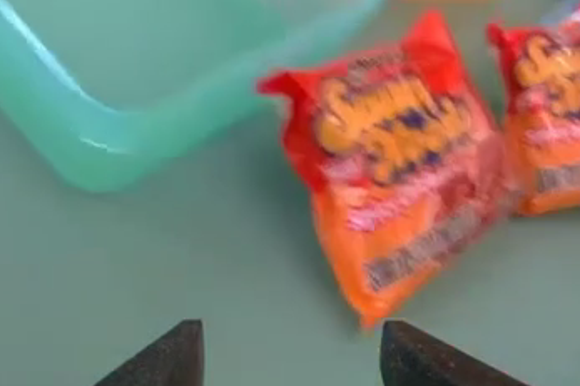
Q: Someone sharing the camera's viewpoint is told to glance toward the orange-red noodle packet at 395,146. With 12 o'clock straight ahead, should they glance nearer 9 o'clock or 3 o'clock?
(A) 3 o'clock
(B) 9 o'clock
A: (A)
Q: A card covers exactly one half of the image, right or left. Which half must it be if the orange-red noodle packet at 395,146 is showing?
(A) right
(B) left
A: (B)
